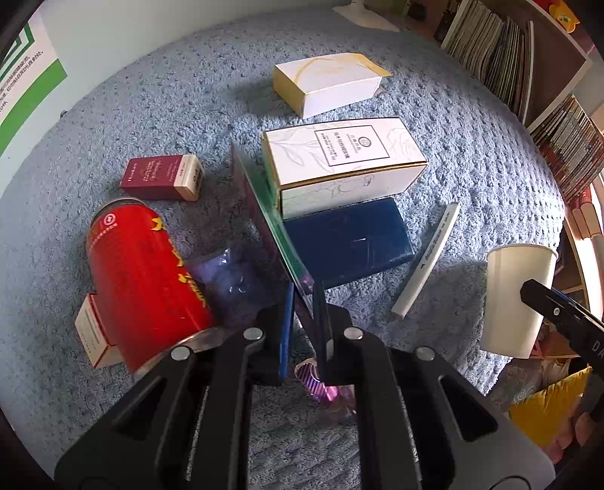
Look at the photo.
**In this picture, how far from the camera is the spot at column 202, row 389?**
6.2cm

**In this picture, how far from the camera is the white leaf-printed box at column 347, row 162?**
13.9cm

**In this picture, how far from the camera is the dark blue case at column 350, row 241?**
15.5cm

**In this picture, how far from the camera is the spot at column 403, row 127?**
15.4cm

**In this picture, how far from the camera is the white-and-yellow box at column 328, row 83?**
18.4cm

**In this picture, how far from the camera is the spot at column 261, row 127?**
20.2cm

